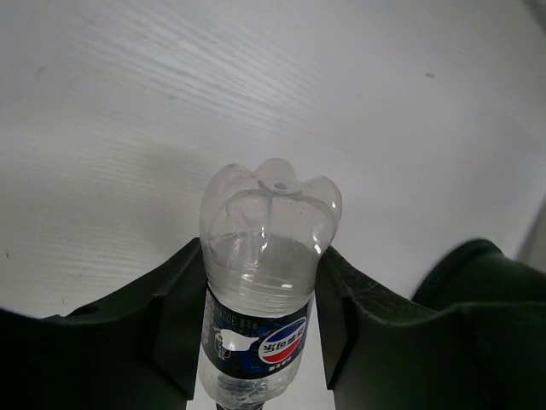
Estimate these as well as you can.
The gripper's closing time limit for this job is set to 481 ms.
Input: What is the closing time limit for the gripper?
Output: The gripper's closing time limit is 481 ms.
Input: what depth is the point at (101, 172) at
In centimeters, please.
Output: 19.2 centimeters or so.
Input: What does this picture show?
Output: A black gripper is holding a clear plastic bottle with a dark blue label upside down over a pale surface.
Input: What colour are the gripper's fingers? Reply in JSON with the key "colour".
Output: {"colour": "black"}
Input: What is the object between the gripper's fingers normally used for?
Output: Holding a drink
Input: Compare the depth of the spot near (266, 282) and the point at (502, 159); which is closer to the camera?
Output: The spot near (266, 282), by the look of it.
